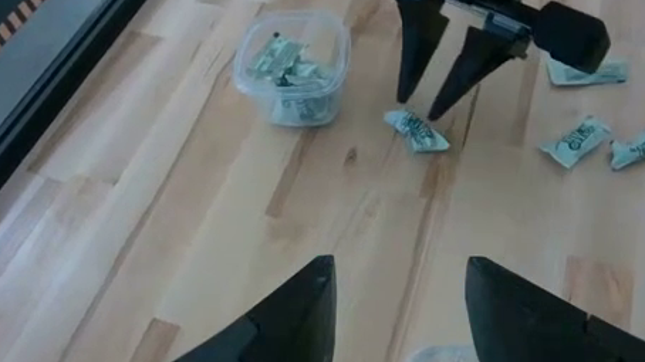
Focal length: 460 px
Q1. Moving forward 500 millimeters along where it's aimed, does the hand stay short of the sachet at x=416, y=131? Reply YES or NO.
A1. NO

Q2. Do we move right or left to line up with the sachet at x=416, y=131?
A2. Right.

